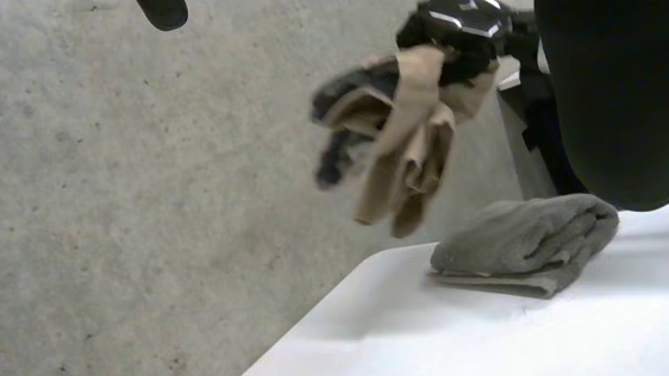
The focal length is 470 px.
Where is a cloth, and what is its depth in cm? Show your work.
Pixel: (529, 249)
Endpoints: (431, 259), (609, 241)
Apparent size = √((609 - 431)² + (259 - 241)²) = 179 px
Physical size ≈ 23.1 cm
Distance = focal length × physical size / apparent size = 470 × 23.1 / 179 = 60.7 cm
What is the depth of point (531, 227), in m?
0.563
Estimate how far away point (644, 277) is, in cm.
49.2
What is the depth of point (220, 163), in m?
0.745
